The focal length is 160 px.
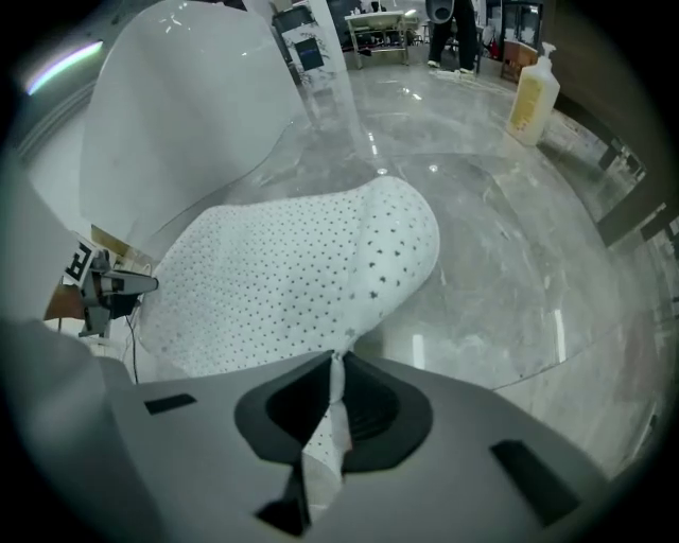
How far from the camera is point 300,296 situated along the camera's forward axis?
20.6 centimetres

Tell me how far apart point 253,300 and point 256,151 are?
1.484 ft

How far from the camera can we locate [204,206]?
0.425m

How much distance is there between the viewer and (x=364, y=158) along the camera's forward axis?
28.9 centimetres

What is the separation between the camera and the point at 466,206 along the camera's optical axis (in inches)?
7.82

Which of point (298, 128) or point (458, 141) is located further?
point (298, 128)

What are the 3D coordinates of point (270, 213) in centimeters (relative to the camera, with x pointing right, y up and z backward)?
(-14.4, 11.3, -28.7)

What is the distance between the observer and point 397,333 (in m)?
0.164

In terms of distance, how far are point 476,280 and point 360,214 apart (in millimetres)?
182

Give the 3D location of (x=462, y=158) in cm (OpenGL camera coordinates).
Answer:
(23.8, 22.7, -23.5)

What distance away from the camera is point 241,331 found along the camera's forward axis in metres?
0.208

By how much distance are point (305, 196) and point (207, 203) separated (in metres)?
0.427

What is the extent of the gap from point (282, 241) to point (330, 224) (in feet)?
0.275

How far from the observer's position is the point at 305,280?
0.701 ft

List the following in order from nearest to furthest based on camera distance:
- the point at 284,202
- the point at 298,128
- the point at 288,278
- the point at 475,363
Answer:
1. the point at 475,363
2. the point at 288,278
3. the point at 284,202
4. the point at 298,128

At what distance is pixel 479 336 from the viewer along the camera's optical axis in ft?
0.454

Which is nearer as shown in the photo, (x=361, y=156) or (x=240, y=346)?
(x=240, y=346)
